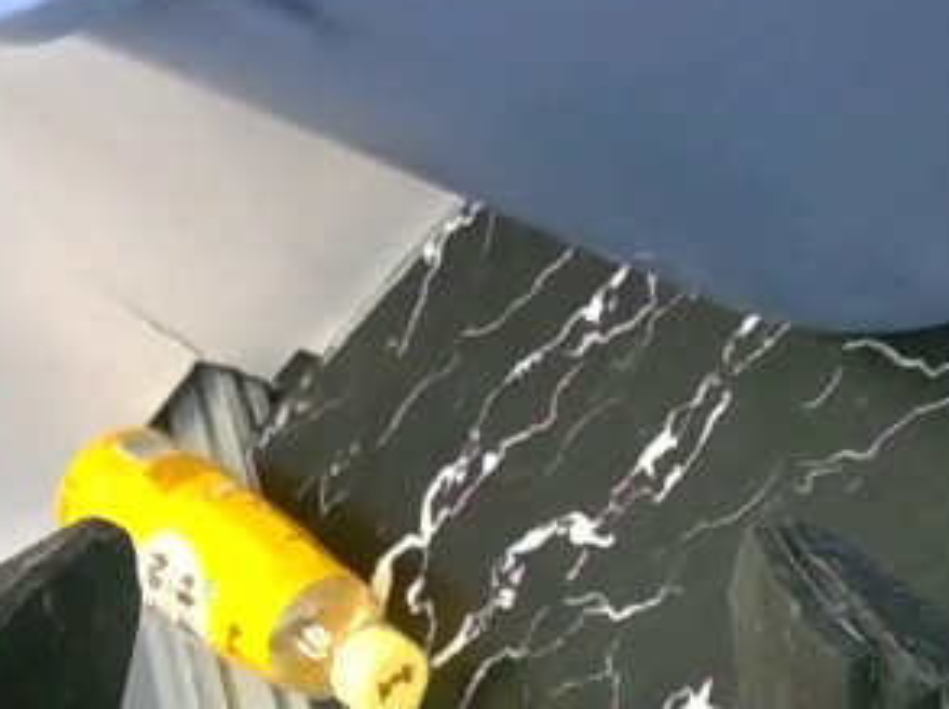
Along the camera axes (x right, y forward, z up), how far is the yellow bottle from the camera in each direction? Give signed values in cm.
[-9.4, 51.8, -7.5]
